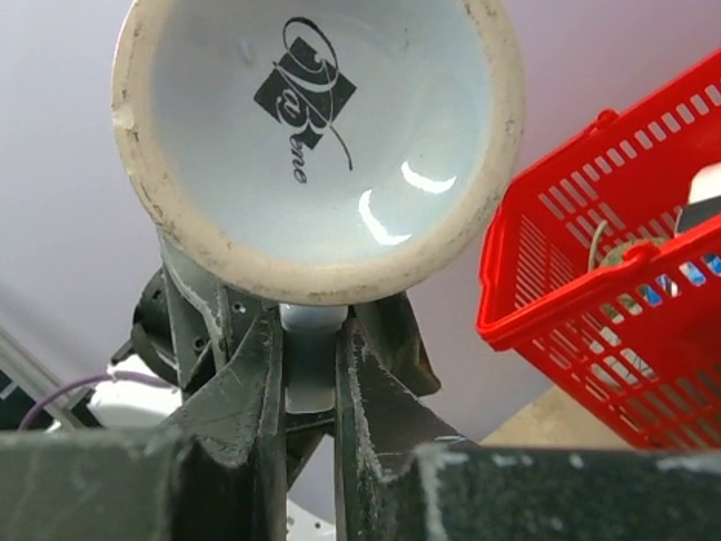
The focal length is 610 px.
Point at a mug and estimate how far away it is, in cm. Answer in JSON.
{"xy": [318, 85], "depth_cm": 9.9}
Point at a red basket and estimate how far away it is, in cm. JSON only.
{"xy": [667, 339], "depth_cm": 47.6}
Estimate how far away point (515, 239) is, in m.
0.672
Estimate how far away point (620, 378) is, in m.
0.511
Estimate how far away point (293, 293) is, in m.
0.093
